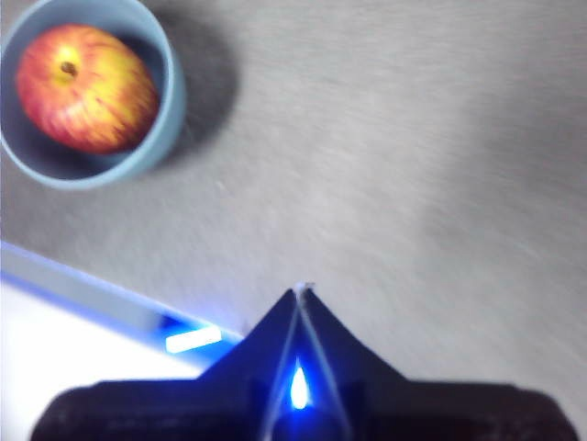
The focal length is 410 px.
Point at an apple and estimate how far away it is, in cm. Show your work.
Location: (86, 89)
Edge pixels: (52, 138), (121, 42)
Size in the image = sqrt((121 - 52)**2 + (138 - 42)**2) = 118 px
Real size ~ 7.0 cm
Depth = focal length * real size / size in the image = 410 * 7.0 / 118 = 24.3 cm
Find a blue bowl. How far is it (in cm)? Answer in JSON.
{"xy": [58, 165], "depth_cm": 26.4}
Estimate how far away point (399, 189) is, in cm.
26.2
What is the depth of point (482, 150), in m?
0.256
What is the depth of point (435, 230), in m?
0.256
